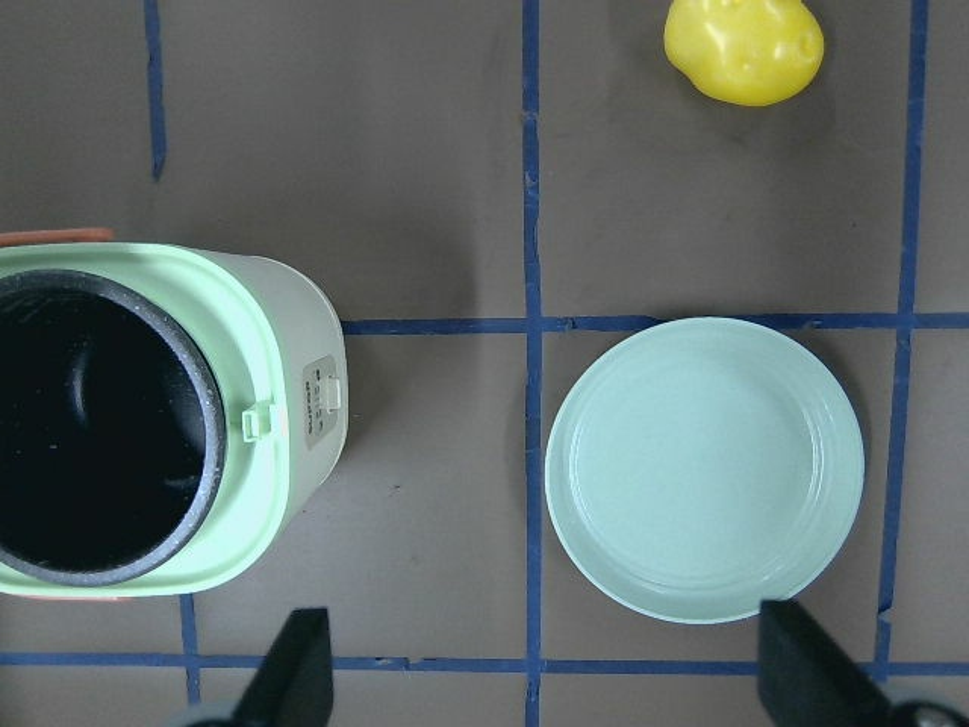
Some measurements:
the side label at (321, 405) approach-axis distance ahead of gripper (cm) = 22.0
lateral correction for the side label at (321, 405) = left
